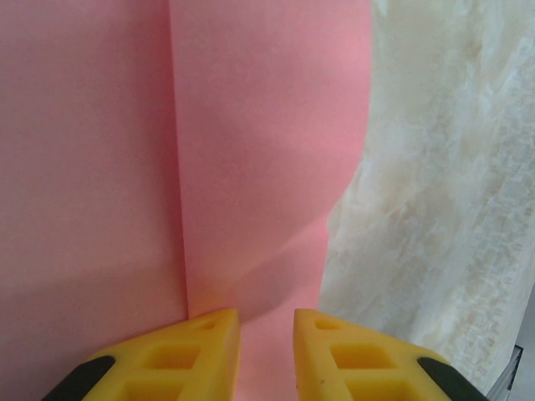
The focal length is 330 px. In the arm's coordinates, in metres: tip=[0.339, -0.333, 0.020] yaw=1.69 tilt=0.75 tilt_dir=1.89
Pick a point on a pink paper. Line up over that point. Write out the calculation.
Pink paper: pixel (251, 125)
Going straight down, the gripper lands at: (257, 317)
Gap right in the image: about -0.001 m
Gap up in the image: about 0.056 m
Image right, in the arm's axes = (cos(yaw), sin(yaw)) = (cos(1.69), sin(1.69)) = (-0.119, 0.993)
Image up, in the arm's axes = (-sin(yaw), cos(yaw)) = (-0.993, -0.119)
Move = gap right * image right + gap up * image up = -0.001 * (-0.119, 0.993) + 0.056 * (-0.993, -0.119) = (-0.055, -0.008) m
Goal = tip + move = (0.339, -0.333) + (-0.055, -0.008) = (0.284, -0.341) m
Length of the move = sqrt((-0.055)^2 + (-0.008)^2) = 0.056 m
Lined up before the move (within 0.02 m)? 0.056 >= 0.02, so no
